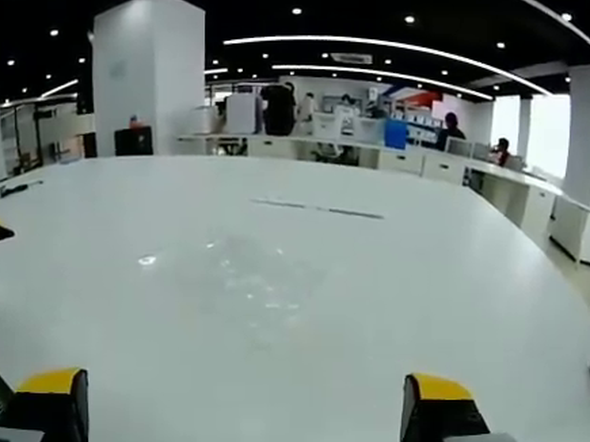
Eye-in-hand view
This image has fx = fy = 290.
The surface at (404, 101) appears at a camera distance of 5.76 m.
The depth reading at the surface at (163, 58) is 2.24 m.
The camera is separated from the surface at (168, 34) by 2.23 m.
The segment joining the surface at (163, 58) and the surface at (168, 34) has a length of 0.30 m.
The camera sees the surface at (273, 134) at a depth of 2.55 m.
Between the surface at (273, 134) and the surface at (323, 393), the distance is 2.53 m.
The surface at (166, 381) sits 0.19 m from the camera.
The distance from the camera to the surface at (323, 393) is 0.20 m.
